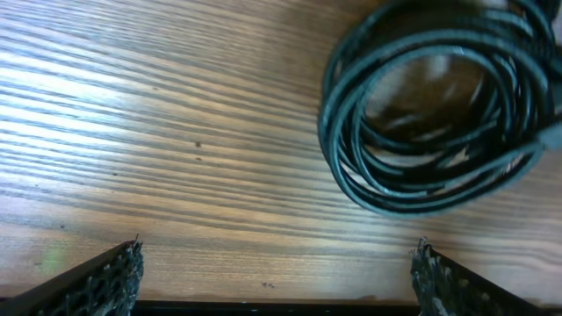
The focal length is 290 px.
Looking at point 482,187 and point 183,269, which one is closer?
point 482,187

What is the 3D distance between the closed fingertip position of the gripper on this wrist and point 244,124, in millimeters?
92

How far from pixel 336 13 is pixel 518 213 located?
9.70 inches

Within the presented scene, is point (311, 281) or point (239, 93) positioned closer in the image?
point (239, 93)

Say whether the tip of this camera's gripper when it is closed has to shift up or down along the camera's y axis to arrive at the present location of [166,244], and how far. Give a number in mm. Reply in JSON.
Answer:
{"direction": "down", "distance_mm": 33}

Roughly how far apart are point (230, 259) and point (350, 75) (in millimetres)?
185

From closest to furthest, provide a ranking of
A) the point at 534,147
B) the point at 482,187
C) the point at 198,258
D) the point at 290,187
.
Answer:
the point at 534,147, the point at 482,187, the point at 290,187, the point at 198,258

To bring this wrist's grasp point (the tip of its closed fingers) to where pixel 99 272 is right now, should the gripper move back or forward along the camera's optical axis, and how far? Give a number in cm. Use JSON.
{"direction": "back", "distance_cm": 2.2}

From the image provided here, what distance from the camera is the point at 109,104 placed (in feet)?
0.496

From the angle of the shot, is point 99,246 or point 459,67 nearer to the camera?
point 459,67

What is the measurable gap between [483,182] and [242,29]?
0.148m

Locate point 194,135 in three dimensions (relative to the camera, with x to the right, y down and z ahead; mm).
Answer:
(-51, -14, 168)

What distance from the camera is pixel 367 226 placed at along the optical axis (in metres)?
0.236

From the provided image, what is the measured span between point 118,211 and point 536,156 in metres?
0.248

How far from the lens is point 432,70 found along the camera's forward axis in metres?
0.160

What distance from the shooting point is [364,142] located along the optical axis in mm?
176

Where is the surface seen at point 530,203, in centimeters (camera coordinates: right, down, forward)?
(21.6, 3.8, 24.4)

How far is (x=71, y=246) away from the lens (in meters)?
0.211

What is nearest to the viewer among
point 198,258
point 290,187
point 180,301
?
point 290,187

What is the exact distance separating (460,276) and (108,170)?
0.186 m

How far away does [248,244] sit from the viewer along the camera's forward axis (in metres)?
0.233

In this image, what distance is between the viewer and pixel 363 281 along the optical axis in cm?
28.8

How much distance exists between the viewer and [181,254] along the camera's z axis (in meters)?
0.231

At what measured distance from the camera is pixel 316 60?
15.0 centimetres

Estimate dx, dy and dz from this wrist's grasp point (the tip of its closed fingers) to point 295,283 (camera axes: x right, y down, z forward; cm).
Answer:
(1.4, 8.8, 18.1)

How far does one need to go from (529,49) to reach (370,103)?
7.3cm

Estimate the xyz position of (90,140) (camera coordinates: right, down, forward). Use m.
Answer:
(-0.110, -0.011, 0.162)
